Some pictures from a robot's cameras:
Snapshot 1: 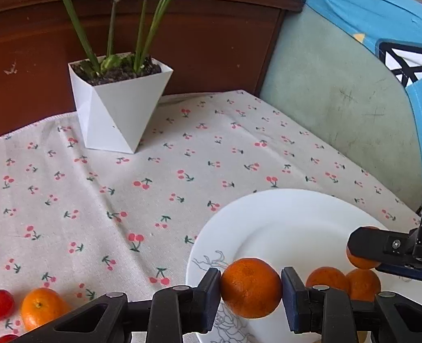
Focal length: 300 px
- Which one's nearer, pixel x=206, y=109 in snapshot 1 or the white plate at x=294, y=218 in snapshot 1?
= white plate at x=294, y=218 in snapshot 1
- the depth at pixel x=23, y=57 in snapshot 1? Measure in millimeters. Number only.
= 259
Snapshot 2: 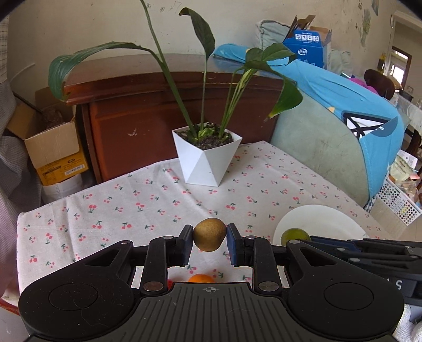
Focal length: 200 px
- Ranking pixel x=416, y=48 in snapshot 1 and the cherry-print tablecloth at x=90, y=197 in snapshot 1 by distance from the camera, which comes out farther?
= pixel x=416, y=48 in snapshot 1
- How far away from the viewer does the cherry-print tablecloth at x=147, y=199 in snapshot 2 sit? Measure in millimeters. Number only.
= 295
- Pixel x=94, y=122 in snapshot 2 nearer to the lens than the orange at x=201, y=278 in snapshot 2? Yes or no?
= no
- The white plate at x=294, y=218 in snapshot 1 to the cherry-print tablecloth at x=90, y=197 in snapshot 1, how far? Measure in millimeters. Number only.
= 178
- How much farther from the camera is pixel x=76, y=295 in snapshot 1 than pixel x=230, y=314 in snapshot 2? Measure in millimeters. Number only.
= 134
